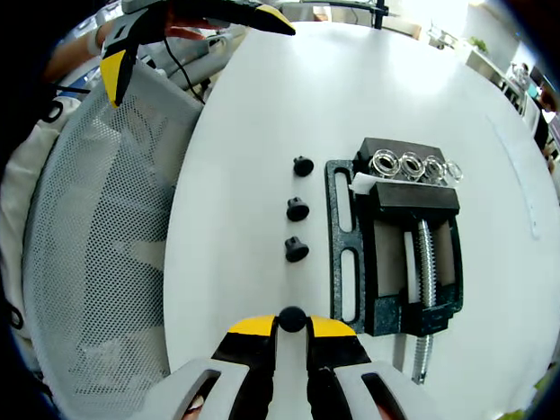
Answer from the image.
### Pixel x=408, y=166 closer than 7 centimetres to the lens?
no

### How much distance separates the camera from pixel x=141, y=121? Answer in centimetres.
17.9

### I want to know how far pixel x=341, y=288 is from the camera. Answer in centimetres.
12.9

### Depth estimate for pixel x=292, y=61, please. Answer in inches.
10.0

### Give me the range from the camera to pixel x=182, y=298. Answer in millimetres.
146

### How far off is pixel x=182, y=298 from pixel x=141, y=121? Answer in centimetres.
21.8

